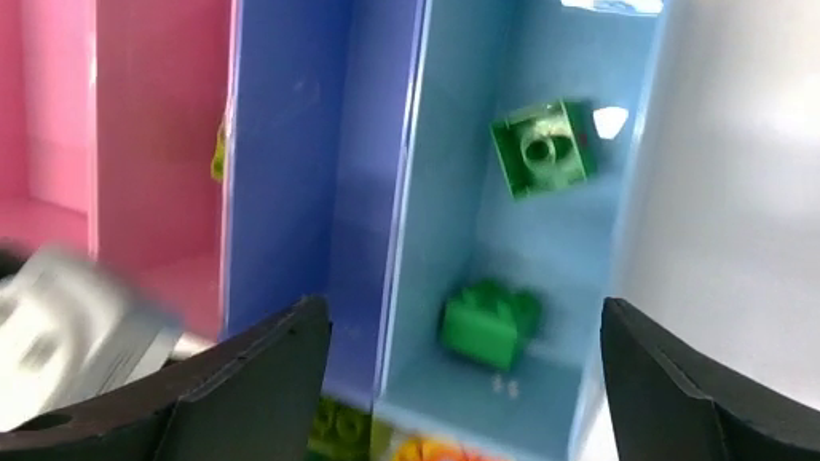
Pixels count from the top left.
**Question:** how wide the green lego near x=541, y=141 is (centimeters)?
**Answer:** 3.4 centimeters

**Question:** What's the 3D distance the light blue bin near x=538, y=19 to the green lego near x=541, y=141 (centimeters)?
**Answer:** 5.0 centimeters

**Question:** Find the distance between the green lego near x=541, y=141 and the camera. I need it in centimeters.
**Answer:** 24.5 centimeters

